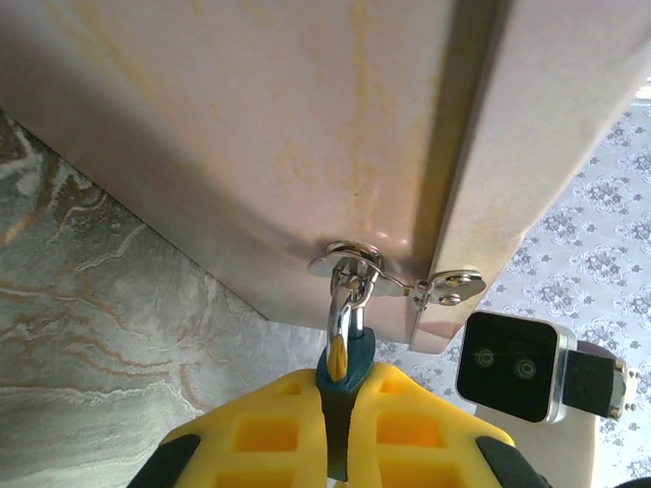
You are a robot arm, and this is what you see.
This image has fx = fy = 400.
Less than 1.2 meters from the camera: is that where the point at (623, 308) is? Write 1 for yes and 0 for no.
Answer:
1
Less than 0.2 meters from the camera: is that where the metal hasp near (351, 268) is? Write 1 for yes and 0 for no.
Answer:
1
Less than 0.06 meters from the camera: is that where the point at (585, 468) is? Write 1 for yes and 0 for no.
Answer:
0
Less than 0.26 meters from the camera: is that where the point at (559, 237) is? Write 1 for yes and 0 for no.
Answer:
0
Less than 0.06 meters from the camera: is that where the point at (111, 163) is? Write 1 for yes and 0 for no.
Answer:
0
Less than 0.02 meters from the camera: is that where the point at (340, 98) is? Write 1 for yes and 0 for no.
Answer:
0
